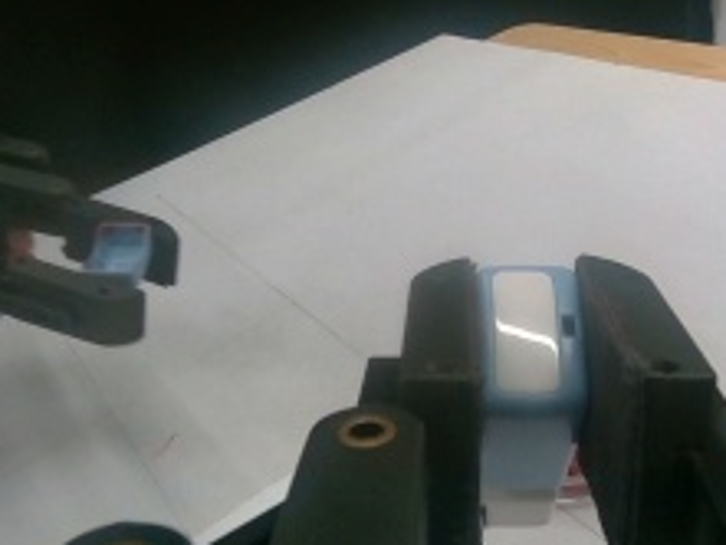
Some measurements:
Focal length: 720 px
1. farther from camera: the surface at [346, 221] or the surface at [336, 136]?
The surface at [336, 136]
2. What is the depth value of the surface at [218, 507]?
258 millimetres
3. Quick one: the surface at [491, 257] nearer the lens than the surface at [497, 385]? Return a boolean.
False
